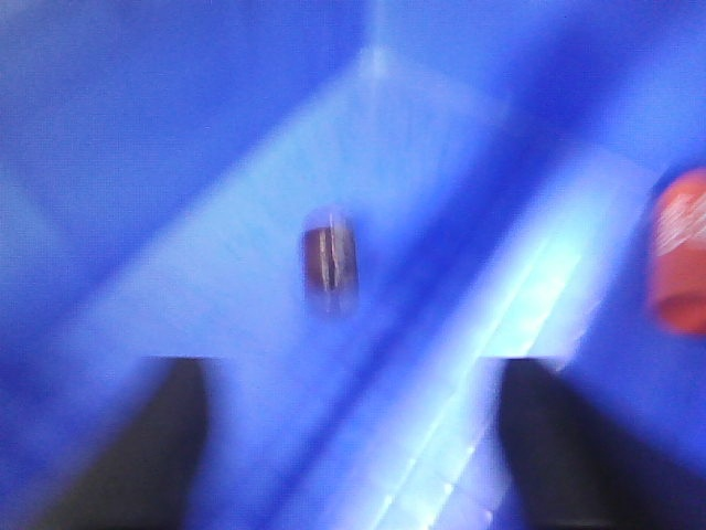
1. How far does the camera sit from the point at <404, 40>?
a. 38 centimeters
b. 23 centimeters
a. 38 centimeters
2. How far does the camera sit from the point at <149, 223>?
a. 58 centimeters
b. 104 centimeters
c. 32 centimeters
c. 32 centimeters
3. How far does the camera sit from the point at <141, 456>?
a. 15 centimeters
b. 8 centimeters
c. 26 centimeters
b. 8 centimeters
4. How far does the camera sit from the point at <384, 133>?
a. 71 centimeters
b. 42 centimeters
b. 42 centimeters
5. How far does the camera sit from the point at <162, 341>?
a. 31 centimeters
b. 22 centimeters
a. 31 centimeters
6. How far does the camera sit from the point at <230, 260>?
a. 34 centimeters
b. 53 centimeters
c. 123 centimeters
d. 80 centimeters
a. 34 centimeters
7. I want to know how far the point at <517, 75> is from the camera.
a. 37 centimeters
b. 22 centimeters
a. 37 centimeters
